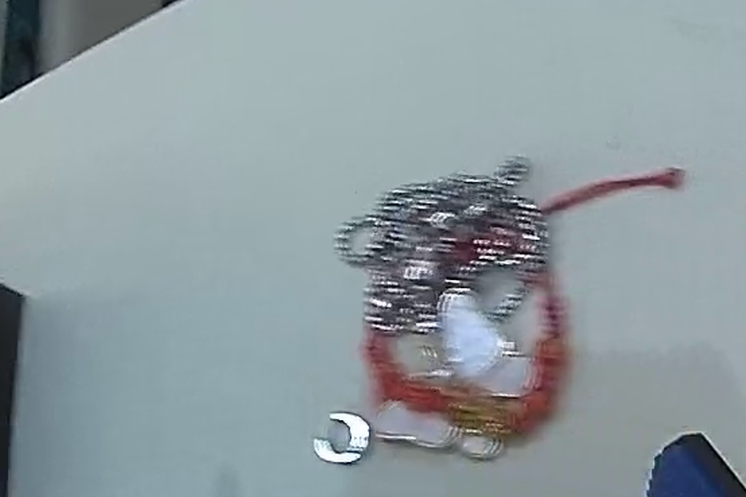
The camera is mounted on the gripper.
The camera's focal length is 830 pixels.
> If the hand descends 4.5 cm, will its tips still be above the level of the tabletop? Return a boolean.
True
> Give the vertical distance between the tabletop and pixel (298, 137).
About 0 cm
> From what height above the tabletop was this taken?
About 19 cm
